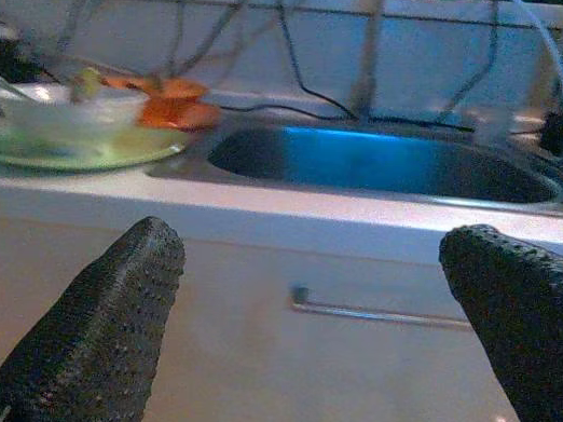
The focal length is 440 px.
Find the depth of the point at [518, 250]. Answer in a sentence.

It's roughly 81 millimeters from the lens.

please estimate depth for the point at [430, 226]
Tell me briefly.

382 millimeters.

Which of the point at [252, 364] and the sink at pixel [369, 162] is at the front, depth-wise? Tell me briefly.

Closer: the point at [252, 364]

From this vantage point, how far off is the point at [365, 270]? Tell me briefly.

About 401 millimeters.

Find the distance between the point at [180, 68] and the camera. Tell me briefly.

About 858 millimeters from the camera.

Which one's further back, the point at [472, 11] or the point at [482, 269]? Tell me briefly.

The point at [472, 11].

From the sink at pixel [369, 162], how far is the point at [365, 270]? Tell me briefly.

Just about 422 millimeters.

